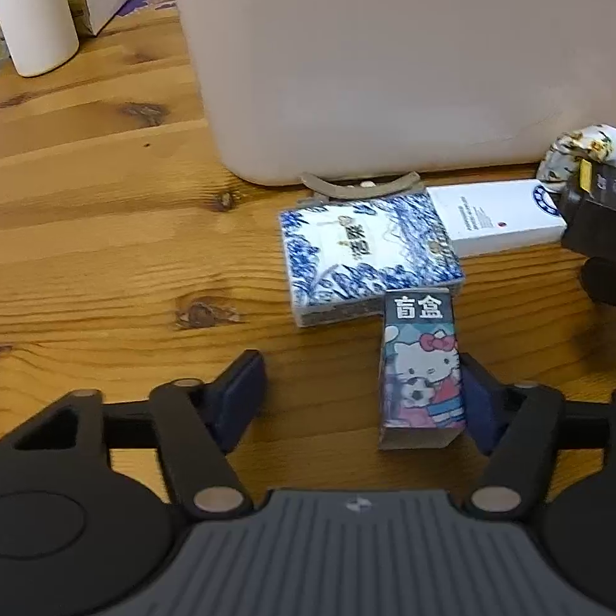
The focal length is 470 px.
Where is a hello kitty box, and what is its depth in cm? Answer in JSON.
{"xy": [424, 371], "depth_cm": 13.4}
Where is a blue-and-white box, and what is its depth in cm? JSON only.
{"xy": [368, 256], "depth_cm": 17.0}
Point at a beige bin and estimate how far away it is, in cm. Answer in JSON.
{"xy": [439, 45], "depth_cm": 16.2}
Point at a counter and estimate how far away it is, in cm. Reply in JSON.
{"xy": [61, 228], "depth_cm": 20.4}
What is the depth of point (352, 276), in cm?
16.5
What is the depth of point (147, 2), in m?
0.407
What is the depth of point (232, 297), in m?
0.183
